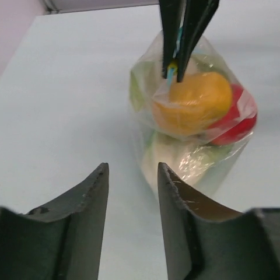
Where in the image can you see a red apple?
(236, 127)

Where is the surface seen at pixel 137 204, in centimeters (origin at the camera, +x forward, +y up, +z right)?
(37.2, -10.8, -0.4)

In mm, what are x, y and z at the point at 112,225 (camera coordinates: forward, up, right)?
(366, -140, -44)

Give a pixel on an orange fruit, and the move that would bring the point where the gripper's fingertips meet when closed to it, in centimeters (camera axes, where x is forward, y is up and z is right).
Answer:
(192, 102), offset (7.2, 5.5, 5.5)

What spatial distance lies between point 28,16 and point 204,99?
69.9 centimetres

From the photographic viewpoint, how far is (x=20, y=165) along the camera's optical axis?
18.18 inches

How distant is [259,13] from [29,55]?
59.9 cm

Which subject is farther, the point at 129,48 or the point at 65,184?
the point at 129,48

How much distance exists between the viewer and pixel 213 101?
22.5 centimetres

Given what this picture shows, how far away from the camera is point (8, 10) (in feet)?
1.998

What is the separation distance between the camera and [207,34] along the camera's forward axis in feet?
1.655

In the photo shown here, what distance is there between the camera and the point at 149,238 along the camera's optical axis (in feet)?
1.127

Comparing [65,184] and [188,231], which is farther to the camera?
[65,184]

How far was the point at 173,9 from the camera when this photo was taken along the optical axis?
164 millimetres

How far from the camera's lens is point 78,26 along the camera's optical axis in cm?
64.1

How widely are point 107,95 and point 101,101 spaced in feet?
0.062

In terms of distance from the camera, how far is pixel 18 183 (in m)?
0.443

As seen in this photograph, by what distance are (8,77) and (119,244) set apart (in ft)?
1.743

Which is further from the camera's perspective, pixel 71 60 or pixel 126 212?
pixel 71 60
